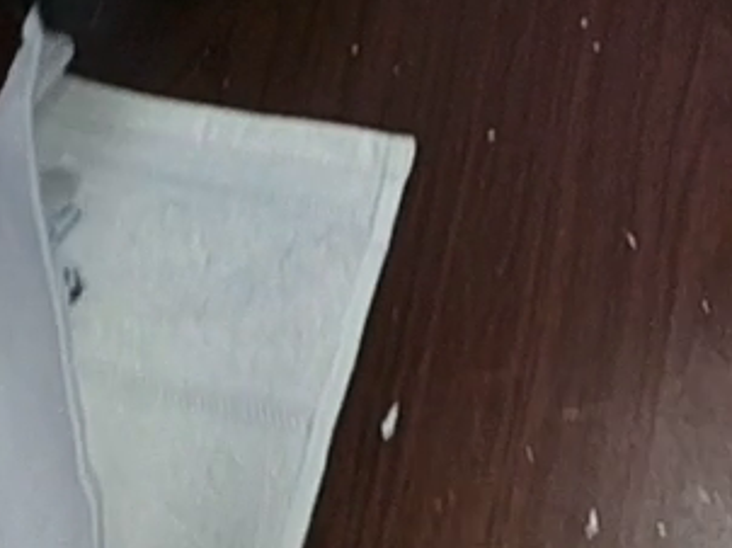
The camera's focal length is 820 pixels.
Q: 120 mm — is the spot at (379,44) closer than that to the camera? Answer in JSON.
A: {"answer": false}
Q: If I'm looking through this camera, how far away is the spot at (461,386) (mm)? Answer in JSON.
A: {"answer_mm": 234}
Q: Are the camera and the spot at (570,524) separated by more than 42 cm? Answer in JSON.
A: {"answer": false}
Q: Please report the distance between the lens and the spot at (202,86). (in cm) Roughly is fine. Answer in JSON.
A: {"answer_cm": 28}
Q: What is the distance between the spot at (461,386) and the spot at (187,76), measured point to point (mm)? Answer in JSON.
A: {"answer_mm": 148}
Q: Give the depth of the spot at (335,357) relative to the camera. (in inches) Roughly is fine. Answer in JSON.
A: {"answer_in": 9}
